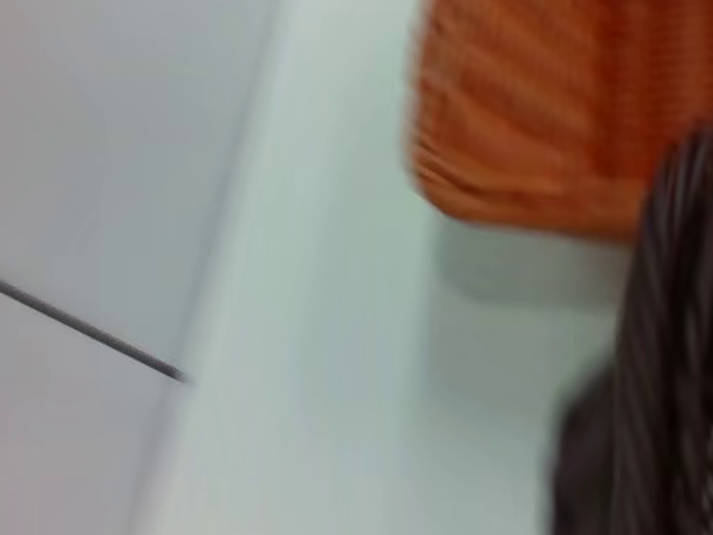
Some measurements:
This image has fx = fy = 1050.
For this image, determine the depth of the spot at column 95, row 61.
(A) 236.1 cm (B) 135.9 cm (C) 45.1 cm (D) 78.3 cm

(C) 45.1 cm

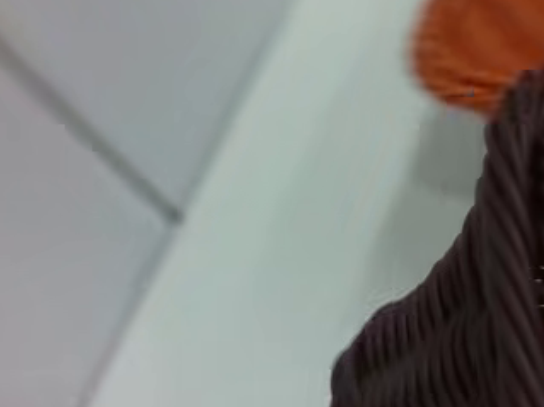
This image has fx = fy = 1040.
For this image, determine the depth of the spot at column 444, row 62.
(A) 30.4 cm (B) 20.8 cm (C) 44.5 cm

(C) 44.5 cm

